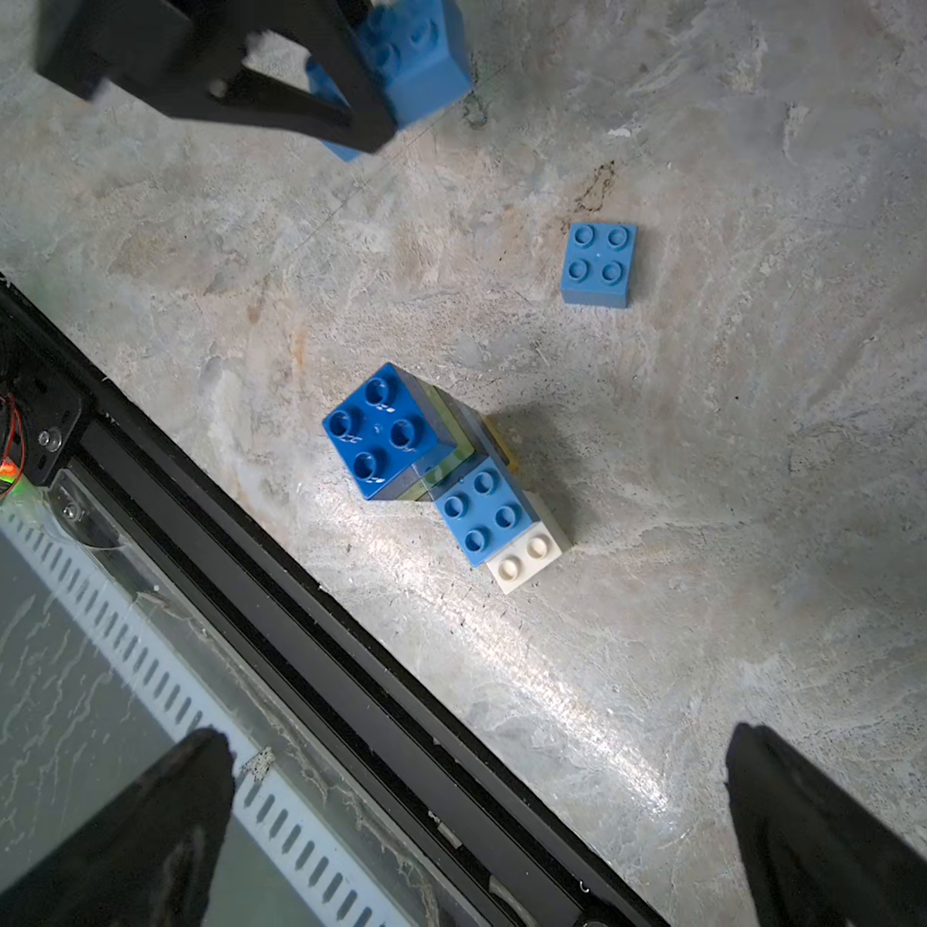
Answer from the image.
Query: What planar nudge makes the fingers point straight at the square brick seen at (598, 265)?
Result: Depth aside, aligning with the square brick seen at (598, 265) needs a move of 5.8 centimetres to the right and 5.4 centimetres up.
